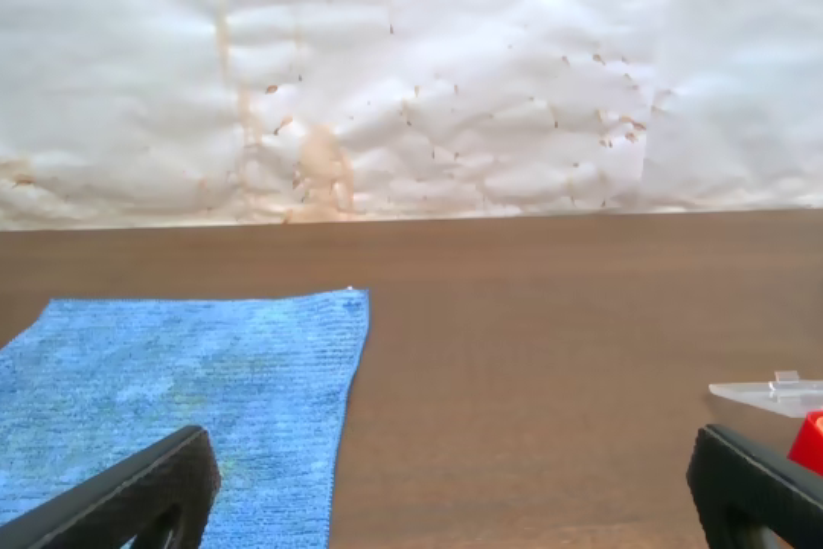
Question: Are my finger tips less than 200 millimeters off from the cloth seen at (121,371)?
[1] Yes [2] No
Answer: 2

